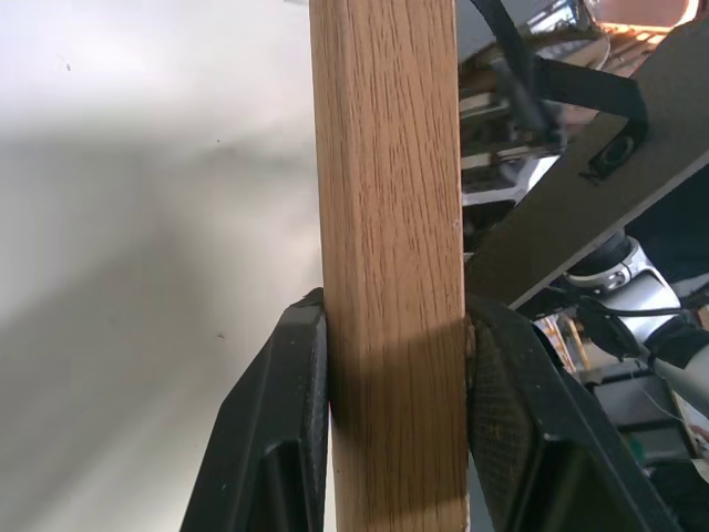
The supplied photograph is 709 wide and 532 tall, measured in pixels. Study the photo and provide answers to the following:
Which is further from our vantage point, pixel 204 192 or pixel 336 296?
pixel 204 192

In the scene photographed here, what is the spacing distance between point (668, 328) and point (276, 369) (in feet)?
1.250

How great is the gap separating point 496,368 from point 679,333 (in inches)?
14.00

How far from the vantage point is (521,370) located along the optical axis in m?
0.066

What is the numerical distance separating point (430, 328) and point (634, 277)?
0.326 m

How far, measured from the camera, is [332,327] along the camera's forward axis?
0.085m

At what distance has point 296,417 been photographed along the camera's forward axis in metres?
0.060

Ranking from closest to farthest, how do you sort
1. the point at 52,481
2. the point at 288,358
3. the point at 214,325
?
1. the point at 288,358
2. the point at 52,481
3. the point at 214,325

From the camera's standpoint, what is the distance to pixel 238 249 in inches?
10.65

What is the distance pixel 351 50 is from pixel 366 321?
49mm

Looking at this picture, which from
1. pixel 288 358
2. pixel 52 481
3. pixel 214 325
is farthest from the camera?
pixel 214 325

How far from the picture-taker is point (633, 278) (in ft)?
1.094

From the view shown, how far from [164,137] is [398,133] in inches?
8.52

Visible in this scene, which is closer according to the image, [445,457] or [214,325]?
[445,457]

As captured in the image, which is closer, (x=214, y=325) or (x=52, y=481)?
(x=52, y=481)

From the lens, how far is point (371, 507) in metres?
0.078

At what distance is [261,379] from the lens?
0.066 metres

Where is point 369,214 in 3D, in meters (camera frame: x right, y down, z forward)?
(0.003, -0.009, 0.077)

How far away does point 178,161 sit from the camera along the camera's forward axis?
0.841 feet

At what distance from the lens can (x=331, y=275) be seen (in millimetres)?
87

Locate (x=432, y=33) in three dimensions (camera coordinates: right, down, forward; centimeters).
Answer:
(1.5, -4.4, 8.1)

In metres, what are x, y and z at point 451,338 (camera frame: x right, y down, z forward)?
(0.017, 0.013, 0.078)
